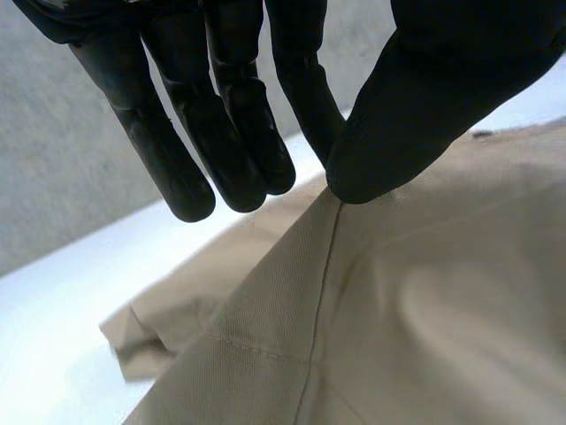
[INFO] the spot at [124, 196] camera range: 657 mm
[INFO] the spot at [177, 242] distance to camera: 500 mm
[INFO] range to the spot at [155, 263]: 460 mm
